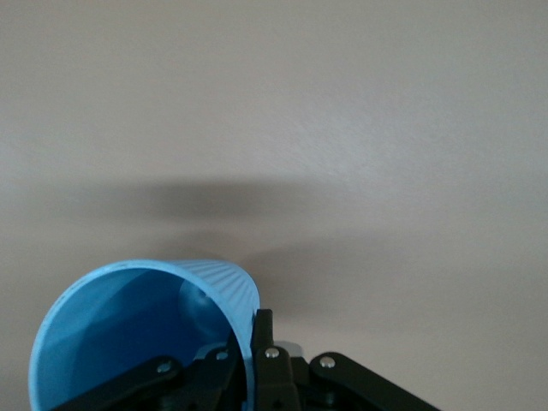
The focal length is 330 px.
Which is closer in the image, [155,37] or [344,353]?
[155,37]

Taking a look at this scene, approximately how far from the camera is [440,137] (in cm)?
23.8

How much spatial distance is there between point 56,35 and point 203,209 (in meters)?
0.162

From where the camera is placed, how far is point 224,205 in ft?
0.809

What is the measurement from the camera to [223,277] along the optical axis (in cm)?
17.2

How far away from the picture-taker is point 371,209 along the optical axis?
245 millimetres

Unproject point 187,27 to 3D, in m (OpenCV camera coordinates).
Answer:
(-0.062, -0.127, 0.233)

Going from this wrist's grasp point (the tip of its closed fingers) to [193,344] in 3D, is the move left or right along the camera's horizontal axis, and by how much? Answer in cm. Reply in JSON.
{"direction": "left", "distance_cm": 4.4}

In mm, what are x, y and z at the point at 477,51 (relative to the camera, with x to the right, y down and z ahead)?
(142, -109, 231)

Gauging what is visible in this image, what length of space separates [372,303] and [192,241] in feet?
0.478

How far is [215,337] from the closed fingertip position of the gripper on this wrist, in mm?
77

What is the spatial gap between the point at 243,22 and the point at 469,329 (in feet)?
0.933

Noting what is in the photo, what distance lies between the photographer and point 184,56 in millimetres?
235

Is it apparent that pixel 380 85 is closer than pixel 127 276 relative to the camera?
No

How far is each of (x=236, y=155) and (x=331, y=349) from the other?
16.7 cm

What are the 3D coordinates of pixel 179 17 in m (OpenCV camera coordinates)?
(-0.068, -0.134, 0.232)

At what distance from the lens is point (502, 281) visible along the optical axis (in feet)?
0.818

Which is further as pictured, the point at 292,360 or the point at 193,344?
the point at 193,344

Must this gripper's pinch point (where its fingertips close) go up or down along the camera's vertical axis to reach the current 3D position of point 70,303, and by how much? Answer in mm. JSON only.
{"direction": "up", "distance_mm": 21}

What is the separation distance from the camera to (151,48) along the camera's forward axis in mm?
235

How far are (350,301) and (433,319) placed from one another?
2.60 inches

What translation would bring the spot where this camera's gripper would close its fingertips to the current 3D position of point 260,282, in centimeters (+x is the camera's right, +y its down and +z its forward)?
(-0.1, -0.2, 8.9)

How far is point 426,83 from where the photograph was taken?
0.769 ft

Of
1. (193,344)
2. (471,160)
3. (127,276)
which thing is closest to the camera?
(127,276)

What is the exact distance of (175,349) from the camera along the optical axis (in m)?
0.203

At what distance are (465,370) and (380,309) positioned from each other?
0.278 feet

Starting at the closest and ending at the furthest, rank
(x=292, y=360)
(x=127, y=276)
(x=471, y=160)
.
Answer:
(x=292, y=360)
(x=127, y=276)
(x=471, y=160)
